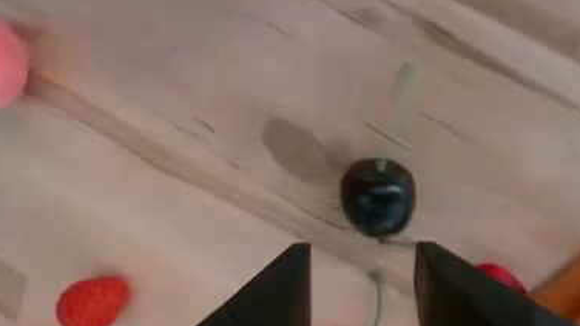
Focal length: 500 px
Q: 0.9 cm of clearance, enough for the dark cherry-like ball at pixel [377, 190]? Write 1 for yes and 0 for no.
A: 0
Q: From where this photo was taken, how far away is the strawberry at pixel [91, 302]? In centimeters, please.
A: 19.7 cm.
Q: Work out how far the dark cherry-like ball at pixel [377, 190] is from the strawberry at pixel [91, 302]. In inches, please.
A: 5.0 in.
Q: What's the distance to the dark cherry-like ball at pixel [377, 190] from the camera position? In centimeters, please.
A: 15.1 cm.
